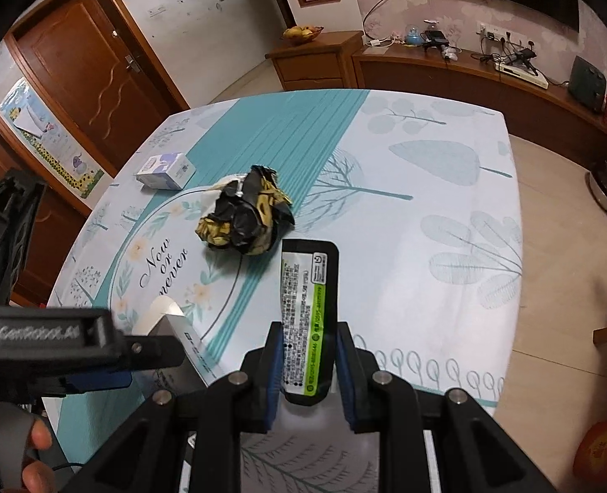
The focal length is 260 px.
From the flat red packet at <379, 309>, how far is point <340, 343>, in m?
flat red packet not visible
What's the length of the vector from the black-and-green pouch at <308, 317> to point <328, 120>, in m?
0.240
